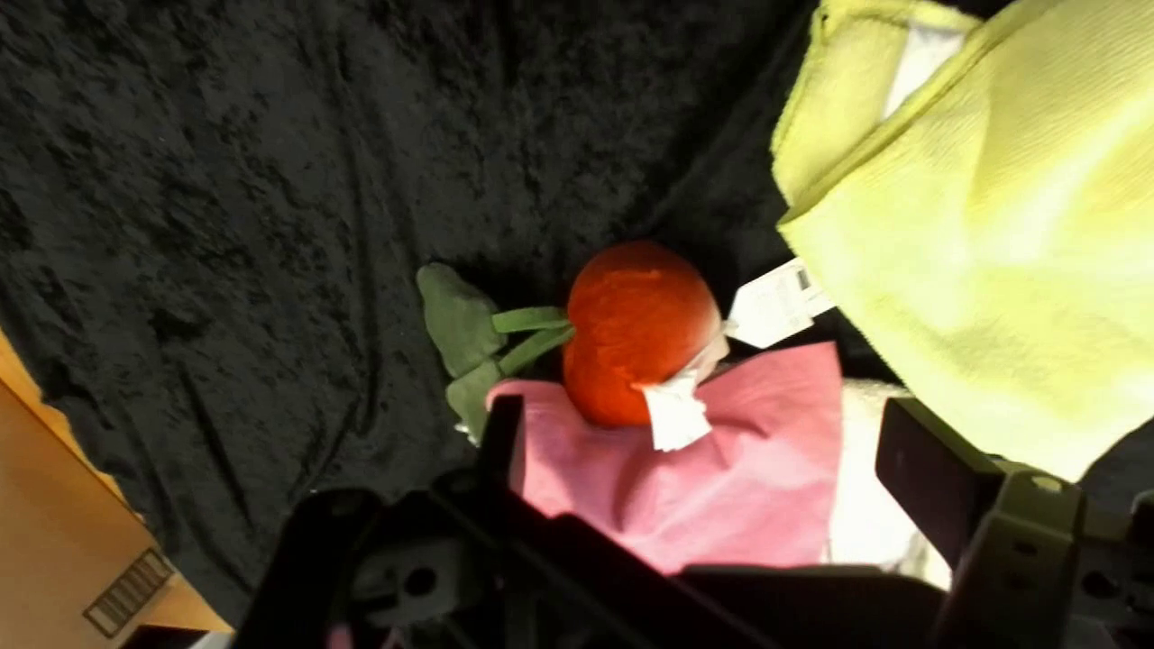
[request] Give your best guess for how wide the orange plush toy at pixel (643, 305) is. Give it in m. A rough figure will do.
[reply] 0.08 metres.
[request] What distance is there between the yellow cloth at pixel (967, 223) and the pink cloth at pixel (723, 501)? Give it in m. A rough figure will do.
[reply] 0.15 metres.
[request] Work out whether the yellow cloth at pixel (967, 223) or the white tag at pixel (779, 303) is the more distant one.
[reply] The white tag.
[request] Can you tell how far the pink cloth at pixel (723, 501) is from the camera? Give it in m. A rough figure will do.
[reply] 0.29 metres.
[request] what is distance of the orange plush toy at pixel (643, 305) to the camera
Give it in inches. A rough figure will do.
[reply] 10 inches.
